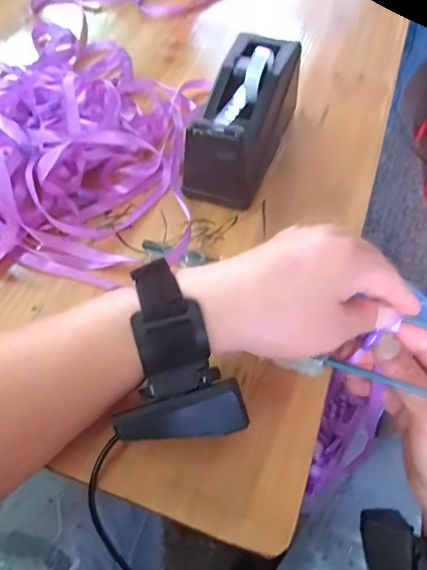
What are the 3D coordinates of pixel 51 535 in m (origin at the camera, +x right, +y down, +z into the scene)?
(-0.171, 0.265, 0.466)

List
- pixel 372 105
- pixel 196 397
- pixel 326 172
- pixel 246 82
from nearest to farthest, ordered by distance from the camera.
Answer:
pixel 196 397 → pixel 246 82 → pixel 326 172 → pixel 372 105

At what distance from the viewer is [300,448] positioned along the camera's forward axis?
0.842ft

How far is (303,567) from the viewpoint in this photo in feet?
1.560

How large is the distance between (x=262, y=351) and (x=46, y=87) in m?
0.335

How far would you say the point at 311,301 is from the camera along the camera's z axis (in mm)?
232

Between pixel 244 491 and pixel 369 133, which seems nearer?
pixel 244 491

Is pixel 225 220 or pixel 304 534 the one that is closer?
pixel 225 220

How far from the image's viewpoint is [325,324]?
0.239 m

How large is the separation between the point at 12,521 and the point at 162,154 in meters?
0.420

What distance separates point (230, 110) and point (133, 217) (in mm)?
113

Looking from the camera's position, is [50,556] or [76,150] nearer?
[76,150]

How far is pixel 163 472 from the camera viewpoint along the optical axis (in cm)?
25.3

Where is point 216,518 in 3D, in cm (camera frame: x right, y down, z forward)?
(0.2, 12.5, 23.5)

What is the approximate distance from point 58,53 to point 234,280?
1.326 ft

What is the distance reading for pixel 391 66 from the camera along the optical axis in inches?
18.70

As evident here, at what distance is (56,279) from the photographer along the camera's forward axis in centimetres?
33.1

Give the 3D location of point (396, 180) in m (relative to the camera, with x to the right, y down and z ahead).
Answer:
(0.581, -0.333, 1.396)

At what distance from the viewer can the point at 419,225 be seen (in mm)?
1285

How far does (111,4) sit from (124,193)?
0.371m

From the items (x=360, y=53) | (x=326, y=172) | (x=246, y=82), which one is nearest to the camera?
(x=246, y=82)

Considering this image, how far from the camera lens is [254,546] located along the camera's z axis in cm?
22.9

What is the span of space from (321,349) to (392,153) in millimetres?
1403
